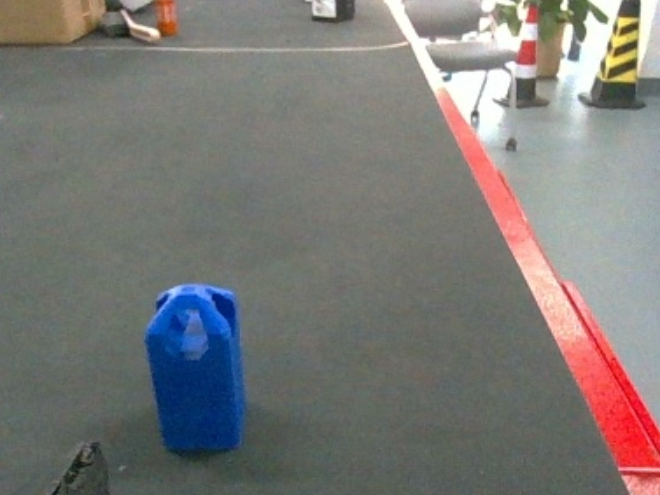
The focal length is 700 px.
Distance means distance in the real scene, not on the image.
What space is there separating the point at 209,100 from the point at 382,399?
0.777 m

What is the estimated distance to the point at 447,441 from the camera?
1.339ft

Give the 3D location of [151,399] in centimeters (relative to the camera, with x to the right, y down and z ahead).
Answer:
(-11.4, 9.8, 44.3)

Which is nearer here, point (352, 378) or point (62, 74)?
point (352, 378)

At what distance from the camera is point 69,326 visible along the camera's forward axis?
0.528 meters

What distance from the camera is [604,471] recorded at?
1.266ft

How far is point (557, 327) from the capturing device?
53.1 cm

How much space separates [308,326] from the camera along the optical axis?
52.7 cm

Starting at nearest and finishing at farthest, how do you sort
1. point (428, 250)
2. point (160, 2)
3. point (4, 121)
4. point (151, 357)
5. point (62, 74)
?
point (151, 357)
point (428, 250)
point (4, 121)
point (62, 74)
point (160, 2)

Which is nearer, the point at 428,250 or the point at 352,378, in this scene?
the point at 352,378

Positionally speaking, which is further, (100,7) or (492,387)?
(100,7)

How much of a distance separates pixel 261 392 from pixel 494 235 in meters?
0.329

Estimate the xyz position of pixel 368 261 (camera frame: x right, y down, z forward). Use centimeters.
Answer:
(3.4, 1.3, 63.2)

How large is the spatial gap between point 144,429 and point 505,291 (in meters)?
0.312

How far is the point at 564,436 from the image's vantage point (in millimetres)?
412

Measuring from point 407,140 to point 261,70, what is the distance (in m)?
0.460

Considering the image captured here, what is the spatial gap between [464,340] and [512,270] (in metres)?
0.133

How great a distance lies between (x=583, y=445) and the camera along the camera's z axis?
0.405m

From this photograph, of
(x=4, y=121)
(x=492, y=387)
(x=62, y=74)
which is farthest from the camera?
(x=62, y=74)

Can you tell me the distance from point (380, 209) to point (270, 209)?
0.115 m

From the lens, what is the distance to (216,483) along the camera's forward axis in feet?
1.239

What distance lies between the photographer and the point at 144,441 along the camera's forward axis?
1.338 ft

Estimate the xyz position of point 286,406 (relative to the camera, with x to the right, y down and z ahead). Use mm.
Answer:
(-28, 101, 437)
